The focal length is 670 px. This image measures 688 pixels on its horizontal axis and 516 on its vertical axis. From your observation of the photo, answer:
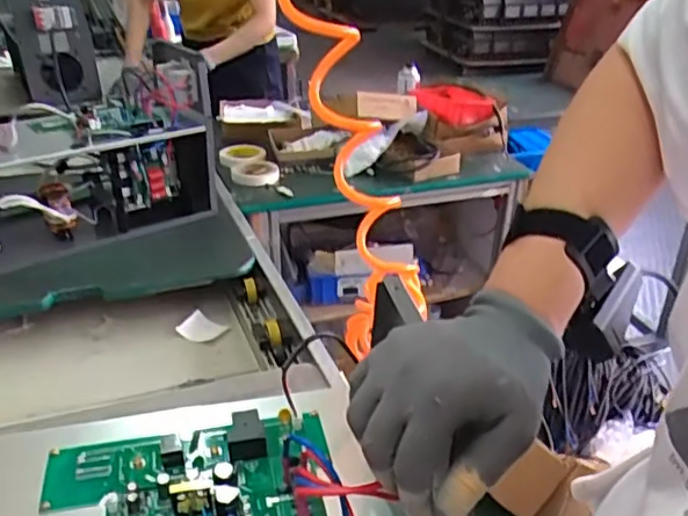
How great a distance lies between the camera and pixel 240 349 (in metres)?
1.071

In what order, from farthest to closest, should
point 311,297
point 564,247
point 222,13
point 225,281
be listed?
1. point 222,13
2. point 311,297
3. point 225,281
4. point 564,247

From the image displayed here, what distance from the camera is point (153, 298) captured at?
1184mm

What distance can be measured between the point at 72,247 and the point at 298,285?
0.673 m

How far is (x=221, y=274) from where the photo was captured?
118.4cm

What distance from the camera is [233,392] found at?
2.951 feet

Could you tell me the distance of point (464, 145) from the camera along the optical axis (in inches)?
71.80

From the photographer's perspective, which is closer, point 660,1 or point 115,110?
point 660,1

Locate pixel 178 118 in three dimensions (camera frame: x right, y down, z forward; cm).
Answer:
(-31.8, -26.6, 130.9)

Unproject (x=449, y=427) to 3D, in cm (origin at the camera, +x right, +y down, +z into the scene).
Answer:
(5.6, 9.0, 35.0)

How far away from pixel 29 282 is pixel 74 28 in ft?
4.524

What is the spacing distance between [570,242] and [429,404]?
0.452 ft

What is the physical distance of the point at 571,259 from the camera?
0.403 metres

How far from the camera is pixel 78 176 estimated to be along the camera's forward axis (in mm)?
1243

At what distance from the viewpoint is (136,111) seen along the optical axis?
1.276m

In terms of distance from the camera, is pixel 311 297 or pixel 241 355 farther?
pixel 311 297

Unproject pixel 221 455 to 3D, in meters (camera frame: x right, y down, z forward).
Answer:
(-0.091, 0.146, 0.489)

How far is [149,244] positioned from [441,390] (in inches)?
40.31

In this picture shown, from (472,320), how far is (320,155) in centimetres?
137.9

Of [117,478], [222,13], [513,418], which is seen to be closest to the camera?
[513,418]

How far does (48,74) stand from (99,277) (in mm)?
1351

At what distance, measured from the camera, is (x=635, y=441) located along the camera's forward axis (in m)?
1.572

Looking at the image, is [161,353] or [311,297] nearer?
[161,353]
